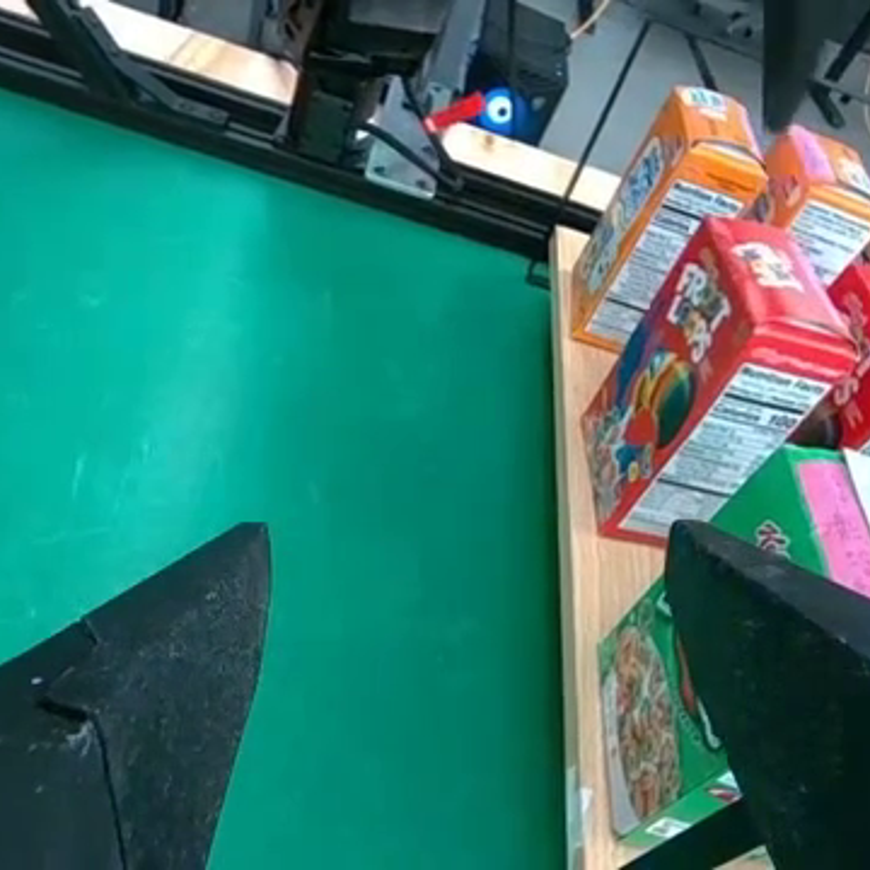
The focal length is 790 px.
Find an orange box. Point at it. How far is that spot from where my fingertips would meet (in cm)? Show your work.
Where the fingertips would meet: pixel (490, 564), depth: about 10.9 cm
Orange box: pixel (822, 204), depth: about 35.8 cm
Ahead = object depth - fingertip depth = 35.8 - 10.9 = 24.9 cm
Right of the fingertips: about 17.7 cm
Down from the fingertips: about -12.2 cm
Total distance = sqrt(ahead^2 + right^2 + down^2) = sqrt(24.9^2 + 17.7^2 + (-12.2)^2) = 32.9 cm
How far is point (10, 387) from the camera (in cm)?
35.7
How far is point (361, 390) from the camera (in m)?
0.422
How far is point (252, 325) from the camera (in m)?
0.431
